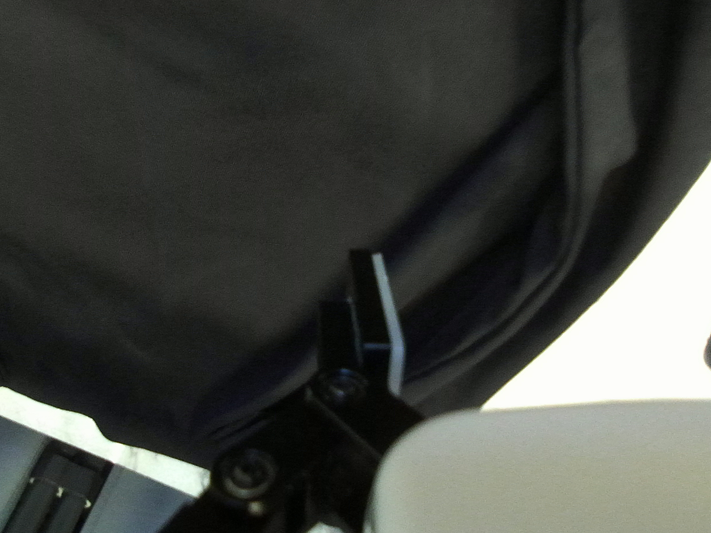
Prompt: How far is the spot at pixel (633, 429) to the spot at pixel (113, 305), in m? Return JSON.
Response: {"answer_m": 0.276}

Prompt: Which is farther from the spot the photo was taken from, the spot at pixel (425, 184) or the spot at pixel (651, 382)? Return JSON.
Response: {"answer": "spot at pixel (651, 382)"}

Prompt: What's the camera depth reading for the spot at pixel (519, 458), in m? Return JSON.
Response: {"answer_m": 0.072}

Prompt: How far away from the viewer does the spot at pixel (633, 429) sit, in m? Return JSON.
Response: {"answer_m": 0.077}

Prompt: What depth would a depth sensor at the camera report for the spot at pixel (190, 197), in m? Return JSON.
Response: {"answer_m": 0.247}

